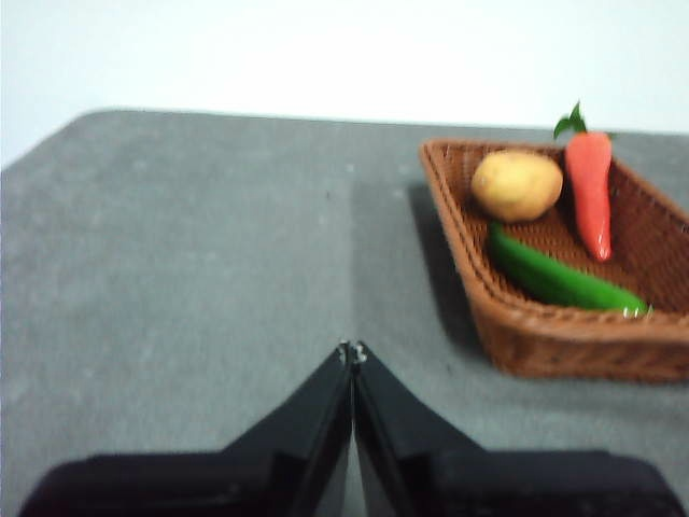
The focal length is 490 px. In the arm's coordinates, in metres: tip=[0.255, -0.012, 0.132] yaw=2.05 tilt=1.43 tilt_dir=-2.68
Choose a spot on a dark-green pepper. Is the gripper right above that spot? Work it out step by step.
Dark-green pepper: at (560, 278)
Where the gripper would land: below the picture
Gap right in the picture: about 0.148 m
Gap up in the picture: about 0.182 m
Picture right, in the arm's axes = (cos(yaw), sin(yaw)) = (cos(2.05), sin(2.05)) = (-0.461, 0.887)
Picture up, in the arm's axes = (-sin(yaw), cos(yaw)) = (-0.887, -0.461)
Move = gap right * picture right + gap up * picture up = 0.148 * (-0.461, 0.887) + 0.182 * (-0.887, -0.461) = (-0.230, 0.047) m
Target = tip + move = (0.255, -0.012) + (-0.230, 0.047) = (0.025, 0.035) m
Length of the move = sqrt((-0.230)^2 + 0.047^2) = 0.235 m
Lined up (within 0.02 m)? 0.235 >= 0.02, so no
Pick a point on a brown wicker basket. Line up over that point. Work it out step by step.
Brown wicker basket: at (544, 329)
Where the gripper would land: below the picture
Gap right in the picture: about 0.102 m
Gap up in the picture: about 0.097 m
Picture right, in the arm's axes = (cos(yaw), sin(yaw)) = (cos(2.05), sin(2.05)) = (-0.461, 0.887)
Picture up, in the arm's axes = (-sin(yaw), cos(yaw)) = (-0.887, -0.461)
Move = gap right * picture right + gap up * picture up = 0.102 * (-0.461, 0.887) + 0.097 * (-0.887, -0.461) = (-0.133, 0.046) m
Target = tip + move = (0.255, -0.012) + (-0.133, 0.046) = (0.122, 0.034) m
Length of the move = sqrt((-0.133)^2 + 0.046^2) = 0.141 m
Lined up already (within 0.02 m)? 0.141 >= 0.02, so no
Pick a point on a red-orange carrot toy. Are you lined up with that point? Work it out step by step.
Red-orange carrot toy: at (591, 191)
Where the gripper would land: below the picture
Gap right in the picture: about 0.216 m
Gap up in the picture: about 0.305 m
Picture right, in the arm's axes = (cos(yaw), sin(yaw)) = (cos(2.05), sin(2.05)) = (-0.461, 0.887)
Picture up, in the arm's axes = (-sin(yaw), cos(yaw)) = (-0.887, -0.461)
Move = gap right * picture right + gap up * picture up = 0.216 * (-0.461, 0.887) + 0.305 * (-0.887, -0.461) = (-0.370, 0.051) m
Target = tip + move = (0.255, -0.012) + (-0.370, 0.051) = (-0.115, 0.039) m
Length of the move = sqrt((-0.370)^2 + 0.051^2) = 0.373 m
Lined up (within 0.02 m)? 0.373 >= 0.02, so no
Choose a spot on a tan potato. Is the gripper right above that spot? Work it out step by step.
Tan potato: at (517, 183)
Where the gripper would land: below the picture
Gap right in the picture: about 0.146 m
Gap up in the picture: about 0.297 m
Picture right, in the arm's axes = (cos(yaw), sin(yaw)) = (cos(2.05), sin(2.05)) = (-0.461, 0.887)
Picture up, in the arm's axes = (-sin(yaw), cos(yaw)) = (-0.887, -0.461)
Move = gap right * picture right + gap up * picture up = 0.146 * (-0.461, 0.887) + 0.297 * (-0.887, -0.461) = (-0.331, -0.007) m
Target = tip + move = (0.255, -0.012) + (-0.331, -0.007) = (-0.076, -0.019) m
Length of the move = sqrt((-0.331)^2 + (-0.007)^2) = 0.331 m
Lined up (within 0.02 m)? 0.331 >= 0.02, so no
